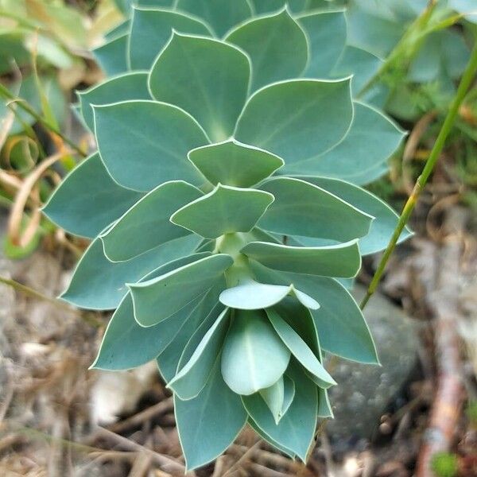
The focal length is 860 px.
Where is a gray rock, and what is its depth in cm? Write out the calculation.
Pixel: (373, 379)
Edges: (343, 449), (398, 308)
Size in pixels = √((398 − 343)² + (449 − 308)²) = 151 px
Actual size ≈ 6.0 cm
Depth = focal length × actual size ÷ size in pixels = 860 × 6.0 ÷ 151 = 34.2 cm
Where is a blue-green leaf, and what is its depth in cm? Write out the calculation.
Pixel: (114, 277)
Edges: (61, 297), (199, 240)
Size in pixels = √((199 − 61)² + (297 − 240)²) = 149 px
Actual size ≈ 4.9 cm
Depth = focal length × actual size ÷ size in pixels = 860 × 4.9 ÷ 149 = 28.3 cm
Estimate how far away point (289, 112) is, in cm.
27.3
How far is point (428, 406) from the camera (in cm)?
34.0
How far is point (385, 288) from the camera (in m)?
0.37
